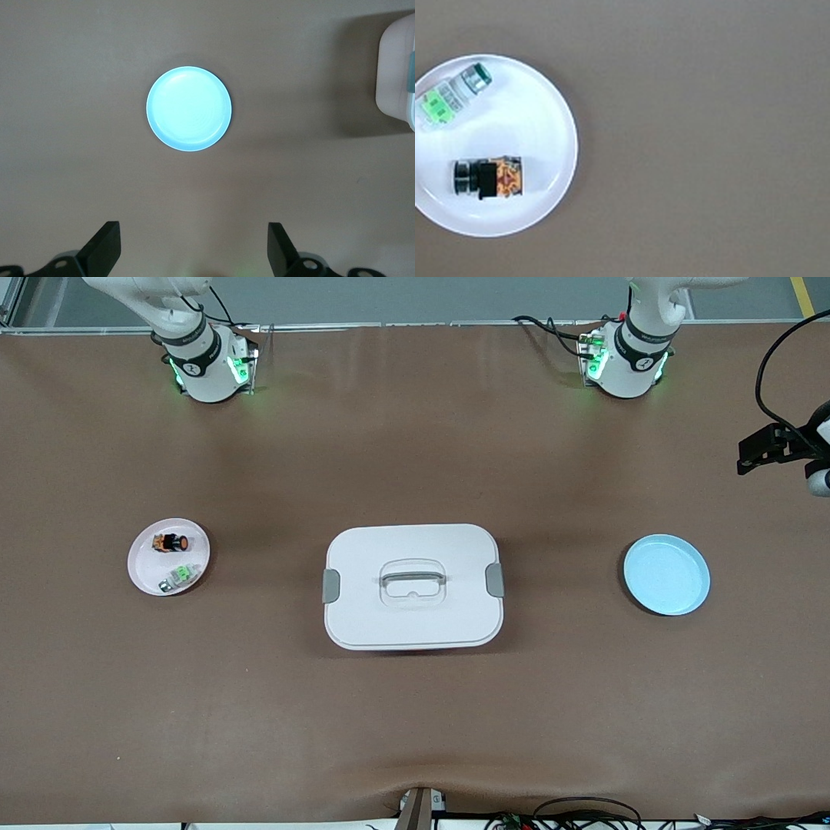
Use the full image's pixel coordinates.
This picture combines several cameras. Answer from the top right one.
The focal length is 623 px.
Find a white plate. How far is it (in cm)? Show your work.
Position in the image: (543, 114)
Endpoints: (484, 55), (484, 235)
Span in pixels = 235 - 55 = 180 px
True span ≈ 18.3 cm
Depth = focal length * true span / span in pixels = 623 * 18.3 / 180 = 63.3 cm
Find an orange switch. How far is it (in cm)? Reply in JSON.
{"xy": [489, 178], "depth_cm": 60.2}
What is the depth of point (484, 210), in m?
0.631
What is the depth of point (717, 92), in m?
0.619
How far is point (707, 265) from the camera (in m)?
0.639
